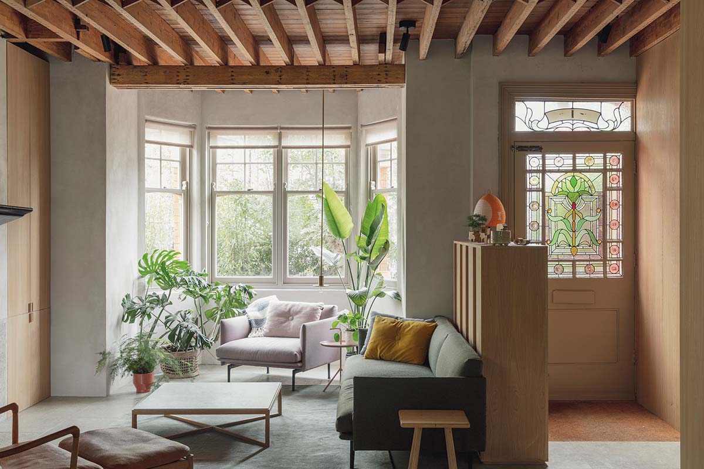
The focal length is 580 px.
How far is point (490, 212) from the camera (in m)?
4.33
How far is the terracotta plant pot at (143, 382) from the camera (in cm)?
533.6
